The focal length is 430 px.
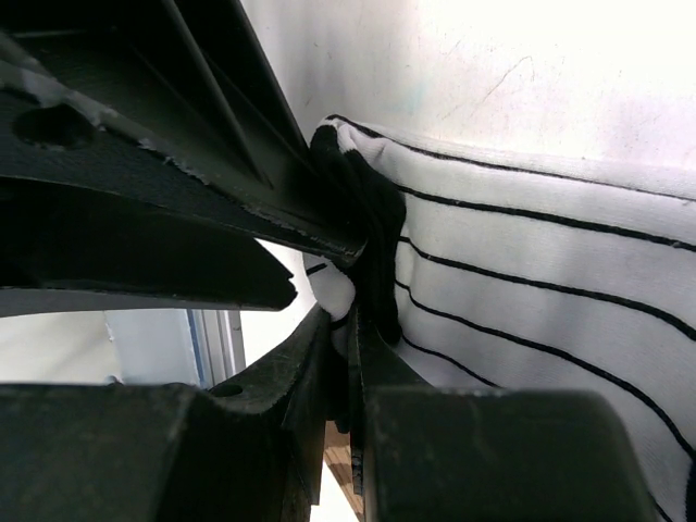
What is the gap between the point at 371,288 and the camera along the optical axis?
5.35 inches

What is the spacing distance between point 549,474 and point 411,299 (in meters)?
0.105

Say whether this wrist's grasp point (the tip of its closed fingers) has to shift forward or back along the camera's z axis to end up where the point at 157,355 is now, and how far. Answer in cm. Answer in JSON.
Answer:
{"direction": "forward", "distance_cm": 34.4}

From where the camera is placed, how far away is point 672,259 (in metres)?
0.081

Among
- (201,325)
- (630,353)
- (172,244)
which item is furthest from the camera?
(201,325)

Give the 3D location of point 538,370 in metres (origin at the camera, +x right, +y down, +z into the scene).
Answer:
(0.047, 0.029, 0.109)

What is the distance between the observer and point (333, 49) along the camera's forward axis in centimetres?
14.0

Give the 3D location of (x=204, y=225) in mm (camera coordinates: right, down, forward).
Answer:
(-47, -10, 131)

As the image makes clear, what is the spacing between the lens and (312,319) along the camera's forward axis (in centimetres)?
12.6

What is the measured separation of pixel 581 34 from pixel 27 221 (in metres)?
0.126

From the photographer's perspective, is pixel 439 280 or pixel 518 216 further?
pixel 439 280

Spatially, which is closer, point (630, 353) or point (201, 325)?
point (630, 353)

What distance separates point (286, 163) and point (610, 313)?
0.083 m

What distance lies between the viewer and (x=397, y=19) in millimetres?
118

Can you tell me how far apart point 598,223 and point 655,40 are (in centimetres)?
3.4

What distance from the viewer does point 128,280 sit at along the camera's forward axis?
0.105m

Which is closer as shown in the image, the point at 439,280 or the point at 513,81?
the point at 513,81

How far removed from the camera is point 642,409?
91 millimetres

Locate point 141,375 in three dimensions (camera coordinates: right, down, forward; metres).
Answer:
(-0.315, 0.171, 0.621)

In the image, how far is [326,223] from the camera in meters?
0.112

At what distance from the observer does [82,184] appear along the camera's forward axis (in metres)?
0.071

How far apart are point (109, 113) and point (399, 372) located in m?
0.068

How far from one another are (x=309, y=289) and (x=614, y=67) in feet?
0.469

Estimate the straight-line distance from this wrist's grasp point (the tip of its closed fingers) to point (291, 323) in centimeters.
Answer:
7.6

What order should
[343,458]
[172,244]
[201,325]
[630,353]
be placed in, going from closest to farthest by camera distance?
1. [630,353]
2. [172,244]
3. [343,458]
4. [201,325]

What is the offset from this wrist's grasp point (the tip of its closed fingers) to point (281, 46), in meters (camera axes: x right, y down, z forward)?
(-0.023, -0.099, 0.012)

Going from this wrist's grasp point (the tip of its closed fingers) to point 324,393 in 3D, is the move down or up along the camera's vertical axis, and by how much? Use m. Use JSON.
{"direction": "down", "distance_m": 0.018}
